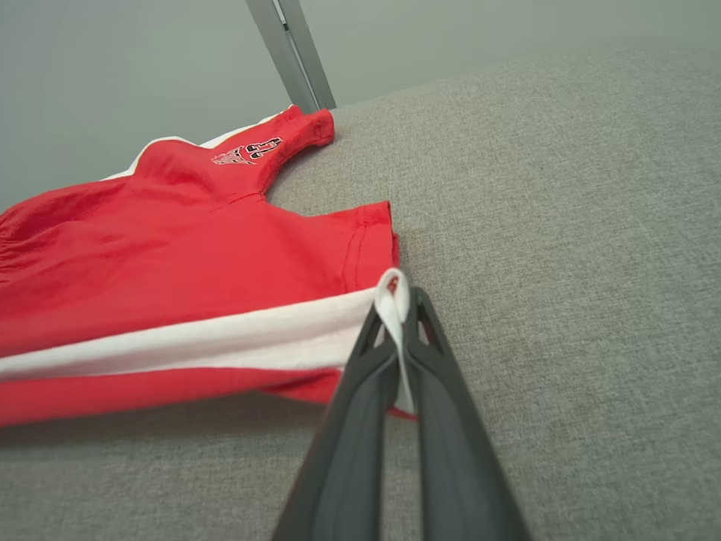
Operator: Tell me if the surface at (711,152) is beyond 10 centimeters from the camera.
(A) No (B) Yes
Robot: B
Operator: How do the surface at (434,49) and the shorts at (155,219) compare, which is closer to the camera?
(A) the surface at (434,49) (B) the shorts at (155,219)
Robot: B
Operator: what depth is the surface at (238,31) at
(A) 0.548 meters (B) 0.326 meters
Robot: A
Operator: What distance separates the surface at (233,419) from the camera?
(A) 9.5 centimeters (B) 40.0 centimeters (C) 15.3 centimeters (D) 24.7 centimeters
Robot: C
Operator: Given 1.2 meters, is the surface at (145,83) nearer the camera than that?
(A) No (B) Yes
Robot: B
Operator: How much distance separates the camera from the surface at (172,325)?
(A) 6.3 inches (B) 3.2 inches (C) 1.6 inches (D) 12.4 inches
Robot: A
